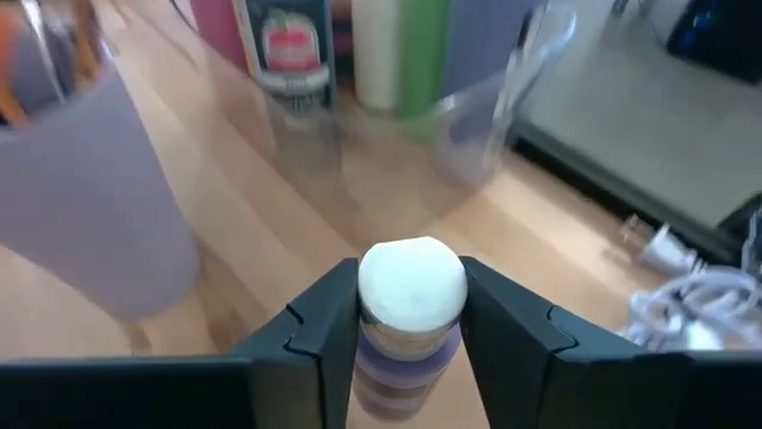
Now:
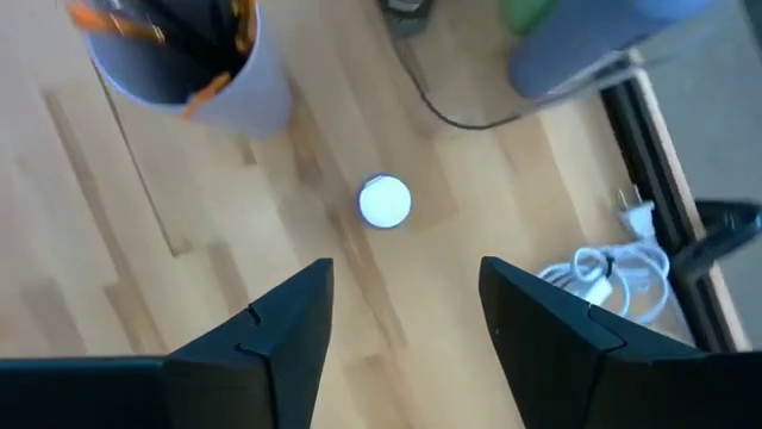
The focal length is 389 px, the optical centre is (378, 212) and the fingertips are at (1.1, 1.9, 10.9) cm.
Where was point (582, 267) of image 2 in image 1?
[660, 321]
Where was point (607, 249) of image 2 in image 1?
[668, 288]
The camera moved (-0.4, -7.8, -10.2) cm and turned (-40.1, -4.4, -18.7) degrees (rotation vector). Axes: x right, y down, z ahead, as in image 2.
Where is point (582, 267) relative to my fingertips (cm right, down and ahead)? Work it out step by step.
Match in image 1: (660, 321)
Lens distortion: small
With the camera's turn undone = (660, 321) rotated by (40.1, 4.4, 18.7) degrees = (693, 137)
Disparity in y = 137 − 267 = -130 px
Pixels from centre = 137 − 212 = -75 px
Depth = (focal length × move down − pixels from centre × move ahead) ÷ disparity = (389 × (-7.8) − (-75) × (-10.2)) ÷ (-130) = (-3034.2 − 765) ÷ (-130) = -3799.2 ÷ (-130) = 29.2 cm
Right of the camera ≈ 15.5 cm
Down from the camera ≈ 4.1 cm
From the fingertips = (right, down, depth) − fingertips = (15.5, 4.1, 29.2) − (1.1, 1.9, 10.9) = (14.4, 2.2, 18.3) cm
Between the fingers? no
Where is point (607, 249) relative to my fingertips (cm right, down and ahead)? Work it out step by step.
Match in image 1: (668, 288)
Lens distortion: small
With the camera's turn undone = (668, 288) rotated by (40.1, 4.4, 18.7) degrees = (730, 110)
Disparity in y = 110 − 249 = -139 px
Pixels from centre = 110 − 212 = -102 px
Depth = (focal length × move down − pixels from centre × move ahead) ÷ disparity = (389 × (-7.8) − (-102) × (-10.2)) ÷ (-139) = (-3034.2 − 1040.4) ÷ (-139) = -4074.6 ÷ (-139) = 29.3 cm
Right of the camera ≈ 17.5 cm
Down from the camera ≈ 2.8 cm
From the fingertips = (right, down, depth) − fingertips = (17.5, 2.8, 29.3) − (1.1, 1.9, 10.9) = (16.4, 0.9, 18.4) cm
Between the fingers? no
